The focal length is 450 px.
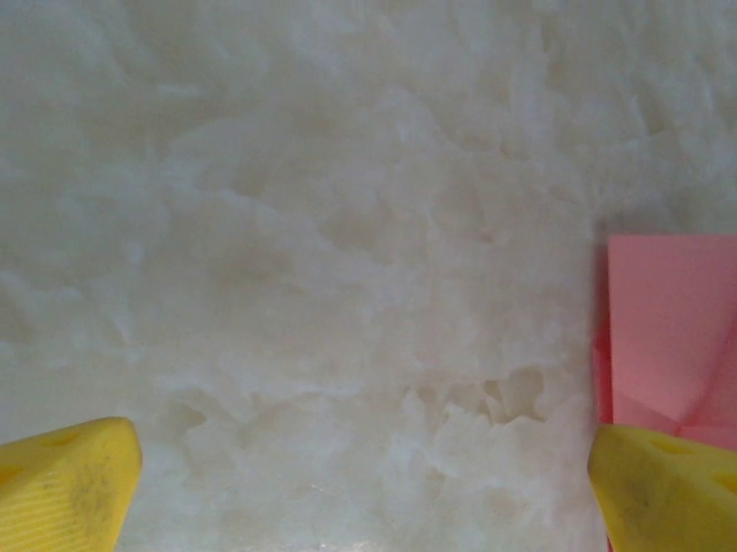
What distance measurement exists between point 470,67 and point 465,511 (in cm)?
20.2

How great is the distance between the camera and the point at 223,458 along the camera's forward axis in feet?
0.504

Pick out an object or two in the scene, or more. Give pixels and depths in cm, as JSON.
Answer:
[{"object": "pink paper", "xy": [668, 334], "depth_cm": 23.5}]

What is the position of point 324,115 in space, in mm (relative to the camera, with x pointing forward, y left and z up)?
(173, 14, 63)

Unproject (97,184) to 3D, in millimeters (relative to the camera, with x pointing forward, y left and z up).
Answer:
(138, 81, 29)

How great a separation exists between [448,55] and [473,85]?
0.018 m

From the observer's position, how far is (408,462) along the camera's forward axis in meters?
0.188

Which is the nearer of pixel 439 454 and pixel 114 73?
pixel 114 73

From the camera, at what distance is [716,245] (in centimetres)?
23.0

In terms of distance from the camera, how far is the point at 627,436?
0.272 feet

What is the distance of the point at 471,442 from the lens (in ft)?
0.667

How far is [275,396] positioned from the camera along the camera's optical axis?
162 mm

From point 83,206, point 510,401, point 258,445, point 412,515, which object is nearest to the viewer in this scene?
point 83,206

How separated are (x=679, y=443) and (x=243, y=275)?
0.423ft

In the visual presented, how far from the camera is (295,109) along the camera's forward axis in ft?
0.551

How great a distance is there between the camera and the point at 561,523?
0.753 feet

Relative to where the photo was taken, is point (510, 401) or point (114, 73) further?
point (510, 401)

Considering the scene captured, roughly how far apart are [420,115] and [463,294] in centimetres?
8.1
